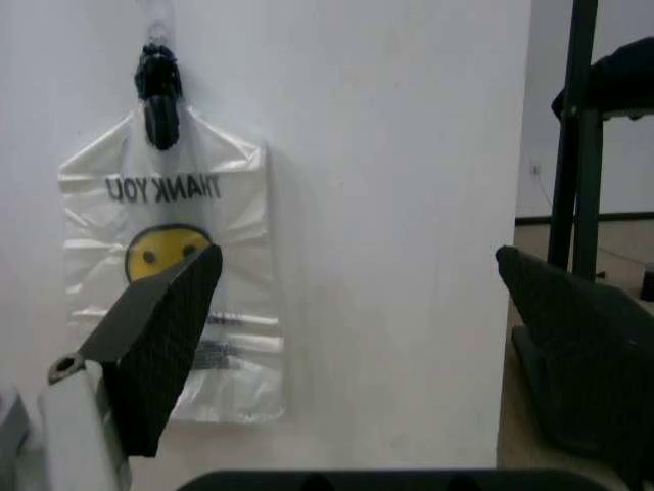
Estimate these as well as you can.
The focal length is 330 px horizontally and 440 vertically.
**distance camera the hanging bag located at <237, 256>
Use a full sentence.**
The camera sees the hanging bag located at <237, 256> at a depth of 47.3 cm.

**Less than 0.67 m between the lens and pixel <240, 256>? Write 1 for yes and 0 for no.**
1

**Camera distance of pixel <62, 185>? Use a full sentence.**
From where the picture was taken, pixel <62, 185> is about 45.4 cm away.

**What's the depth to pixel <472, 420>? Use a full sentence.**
Pixel <472, 420> is at a depth of 55.0 cm.

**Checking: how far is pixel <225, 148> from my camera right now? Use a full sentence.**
From where the picture was taken, pixel <225, 148> is about 44.4 cm away.

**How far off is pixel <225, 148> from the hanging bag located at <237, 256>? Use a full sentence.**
The straight-line distance between the hanging bag located at <237, 256> and pixel <225, 148> is 11.2 cm.

